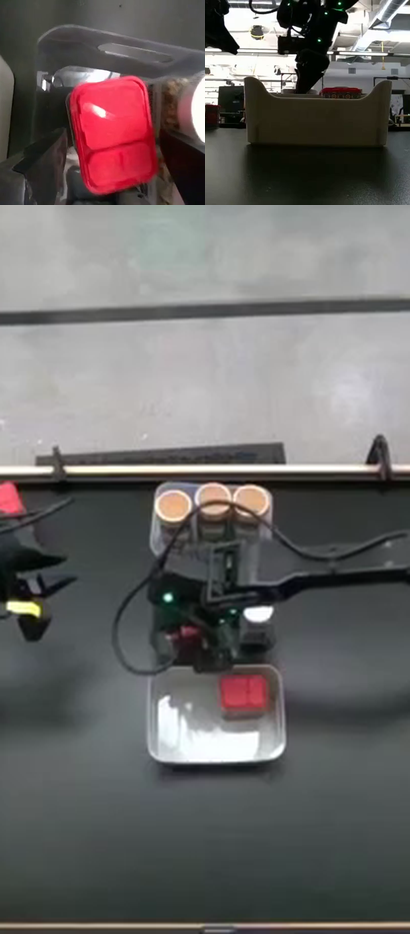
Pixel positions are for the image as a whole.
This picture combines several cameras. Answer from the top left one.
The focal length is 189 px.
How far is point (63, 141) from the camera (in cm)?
9.4
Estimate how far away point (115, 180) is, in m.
0.103
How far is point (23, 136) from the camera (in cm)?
18.3
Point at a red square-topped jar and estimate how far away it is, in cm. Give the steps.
Location: (112, 132)
Edge pixels: (104, 81), (123, 189)
Span in pixels = sqrt((123 - 104)**2 + (189 - 81)**2) = 110 px
Actual span ~ 6.1 cm
Depth = focal length * actual span / span in pixels = 189 * 6.1 / 110 = 10.5 cm
